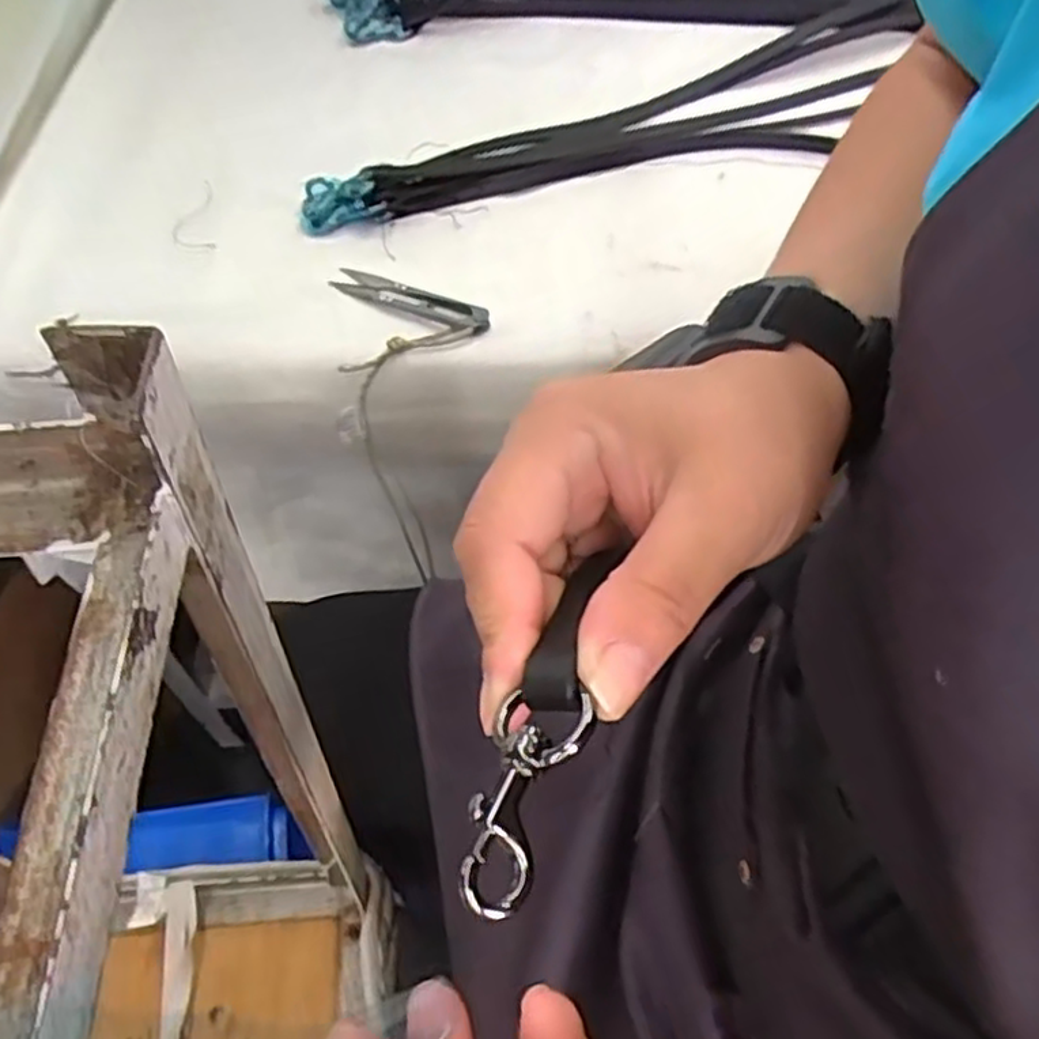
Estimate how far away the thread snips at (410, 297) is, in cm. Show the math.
Edge pixels: (330, 281), (488, 329)
Real span ≈ 9.7 cm
Span in the image = √((488 - 330)² + (329 - 281)²) = 165 px
Focal length ≈ 880 px
Distance = focal length · real span / span in the image = 880 · 9.7 / 165 = 51.7 cm
